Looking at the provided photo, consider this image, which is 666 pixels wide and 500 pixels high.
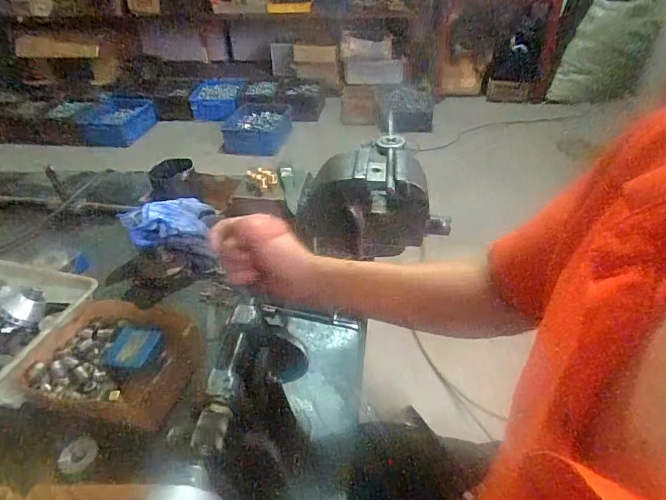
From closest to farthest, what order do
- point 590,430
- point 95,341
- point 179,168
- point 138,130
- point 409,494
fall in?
1. point 590,430
2. point 409,494
3. point 95,341
4. point 179,168
5. point 138,130

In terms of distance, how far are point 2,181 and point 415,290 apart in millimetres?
951

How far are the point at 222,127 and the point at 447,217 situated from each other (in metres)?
2.22

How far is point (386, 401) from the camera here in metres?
1.25

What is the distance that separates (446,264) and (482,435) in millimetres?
932

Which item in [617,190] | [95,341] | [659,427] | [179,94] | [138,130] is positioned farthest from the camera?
[138,130]

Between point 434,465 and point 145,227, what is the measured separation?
50.2cm

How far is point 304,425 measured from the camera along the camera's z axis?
468 millimetres

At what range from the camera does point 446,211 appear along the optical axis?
656 mm

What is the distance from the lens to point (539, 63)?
0.56 m

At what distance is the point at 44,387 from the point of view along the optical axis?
1.599ft

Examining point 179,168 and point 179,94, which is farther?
point 179,94

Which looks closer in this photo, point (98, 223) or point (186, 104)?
point (98, 223)

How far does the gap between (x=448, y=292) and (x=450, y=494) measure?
23.2cm

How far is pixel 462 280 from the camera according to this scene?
44.8cm

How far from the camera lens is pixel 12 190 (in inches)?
36.71

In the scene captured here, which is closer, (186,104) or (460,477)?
(460,477)

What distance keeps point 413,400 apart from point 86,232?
0.95 meters

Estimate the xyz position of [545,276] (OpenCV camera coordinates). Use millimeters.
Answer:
(210, 26, 427)

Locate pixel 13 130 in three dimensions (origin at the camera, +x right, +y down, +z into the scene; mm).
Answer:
(-1721, -643, 2325)

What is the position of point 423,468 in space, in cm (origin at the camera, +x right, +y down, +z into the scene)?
(10.5, 25.2, 49.8)

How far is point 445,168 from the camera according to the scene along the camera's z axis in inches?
24.35

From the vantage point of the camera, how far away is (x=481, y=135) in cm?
59.4
